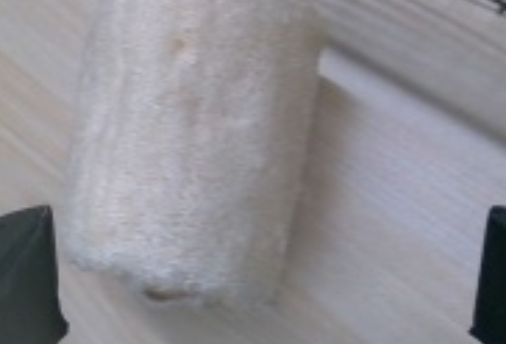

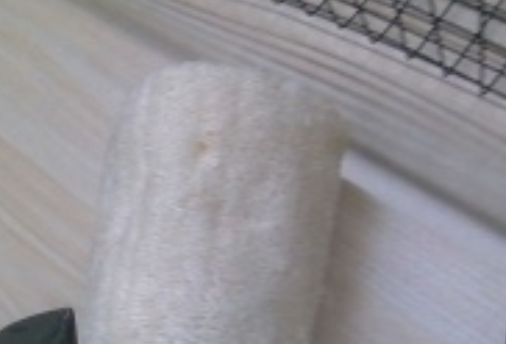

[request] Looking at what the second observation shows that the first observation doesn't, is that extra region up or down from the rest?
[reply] up
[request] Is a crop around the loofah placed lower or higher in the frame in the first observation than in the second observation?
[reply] higher
